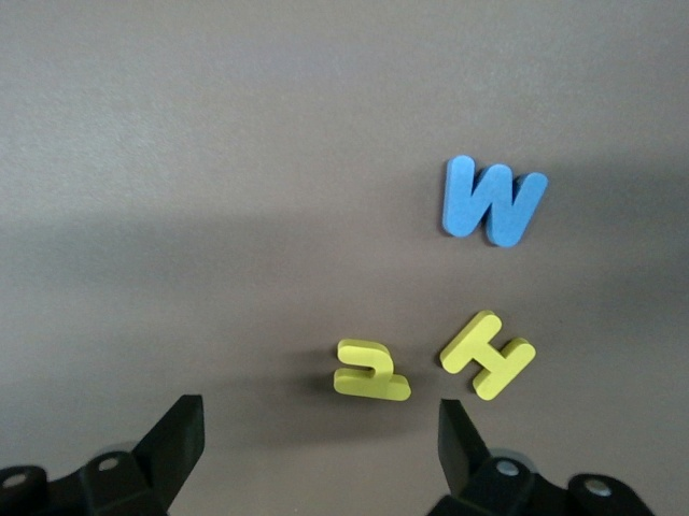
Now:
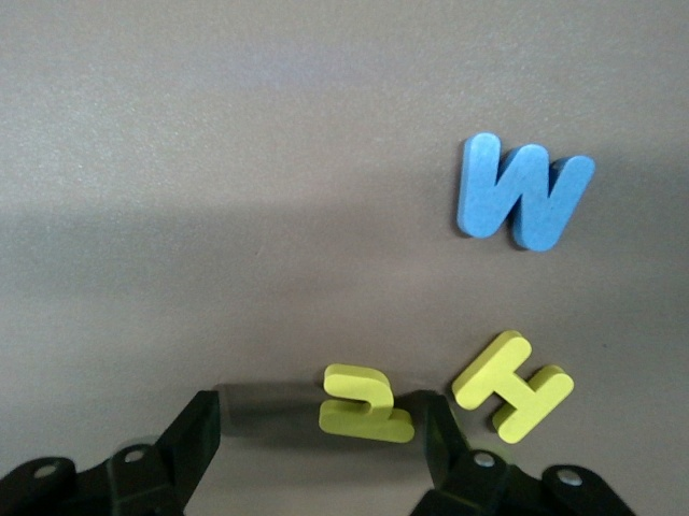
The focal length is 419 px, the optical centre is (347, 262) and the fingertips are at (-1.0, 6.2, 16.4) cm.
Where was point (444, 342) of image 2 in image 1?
[433, 320]
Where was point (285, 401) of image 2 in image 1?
[306, 368]
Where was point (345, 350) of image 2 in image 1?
[353, 327]
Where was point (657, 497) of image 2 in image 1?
[605, 442]
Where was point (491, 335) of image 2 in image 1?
[470, 314]
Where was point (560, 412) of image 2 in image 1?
[525, 374]
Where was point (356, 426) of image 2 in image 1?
[364, 387]
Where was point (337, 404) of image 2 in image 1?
[348, 371]
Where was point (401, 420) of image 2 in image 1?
[399, 383]
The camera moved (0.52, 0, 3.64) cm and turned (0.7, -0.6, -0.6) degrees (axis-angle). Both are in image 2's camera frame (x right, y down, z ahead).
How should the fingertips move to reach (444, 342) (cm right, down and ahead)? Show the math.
Same point in image 1: (433, 320)
Lens distortion: small
With the camera's turn undone = (433, 320) rotated by (-0.7, 0.6, 0.6) degrees = (437, 326)
Parallax in y = 326 - 342 = -16 px
Pixels from centre = 326 - 262 = 64 px
Depth = (focal length * move down - pixels from centre * move ahead) / parallax = (419 * 0 - 64 * 3.64) / (-16) = (0 - 232.96) / (-16) = -232.96 / (-16) = 14.6 cm
Right of the camera = (x - centre x) * depth / focal length = (444 - 347) * 14.6 / 419 = 3.4 cm
Down from the camera = (y - centre y) * depth / focal length = (342 - 262) * 14.6 / 419 = 2.8 cm
Offset = (right, down, depth) - fingertips = (3.4, 2.8, 14.6) - (-1.0, 6.2, 16.4) = (4.4, -3.4, -1.8) cm
Between the fingers? no
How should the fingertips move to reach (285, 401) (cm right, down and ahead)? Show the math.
Same point in image 1: (306, 368)
Lens distortion: small
With the camera's turn undone = (306, 368) rotated by (-0.7, 0.6, 0.6) degrees = (309, 373)
Parallax in y = 373 - 401 = -28 px
Pixels from centre = 373 - 262 = 111 px
Depth = (focal length * move down - pixels from centre * move ahead) / parallax = (419 * 0 - 111 * 3.64) / (-28) = (0 - 404.04) / (-28) = -404.04 / (-28) = 14.4 cm
Right of the camera = (x - centre x) * depth / focal length = (285 - 347) * 14.4 / 419 = -2.1 cm
Down from the camera = (y - centre y) * depth / focal length = (401 - 262) * 14.4 / 419 = 4.8 cm
Offset = (right, down, depth) - fingertips = (-2.1, 4.8, 14.4) - (-1.0, 6.2, 16.4) = (-1.1, -1.4, -2.0) cm
Between the fingers? maybe
